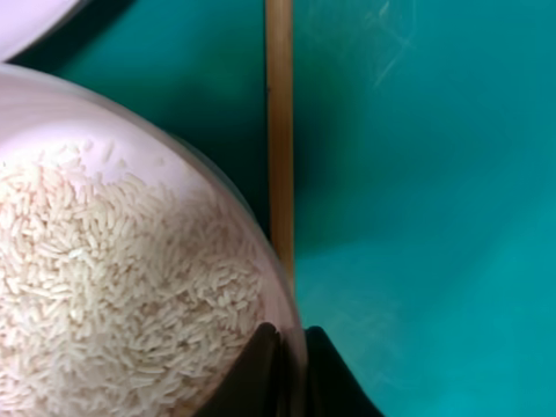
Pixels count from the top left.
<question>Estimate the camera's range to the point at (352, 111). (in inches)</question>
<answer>The depth at the point at (352, 111) is 4.2 in.</answer>
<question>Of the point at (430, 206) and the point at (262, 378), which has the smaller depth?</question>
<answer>Between the point at (430, 206) and the point at (262, 378), the one more in the foreground is the point at (262, 378).</answer>
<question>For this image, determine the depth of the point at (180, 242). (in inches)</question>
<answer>Seen from the camera, the point at (180, 242) lies at a depth of 4.4 in.</answer>
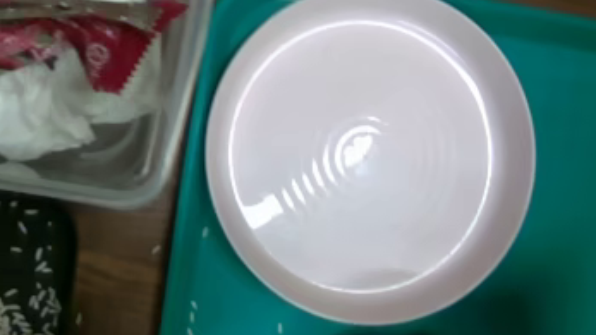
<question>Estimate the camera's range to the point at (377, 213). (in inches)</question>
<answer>The depth at the point at (377, 213) is 13.1 in.</answer>
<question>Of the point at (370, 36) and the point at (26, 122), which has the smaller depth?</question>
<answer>Between the point at (370, 36) and the point at (26, 122), the one more in the foreground is the point at (26, 122).</answer>
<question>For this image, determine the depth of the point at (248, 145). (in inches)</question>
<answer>Seen from the camera, the point at (248, 145) lies at a depth of 12.4 in.</answer>
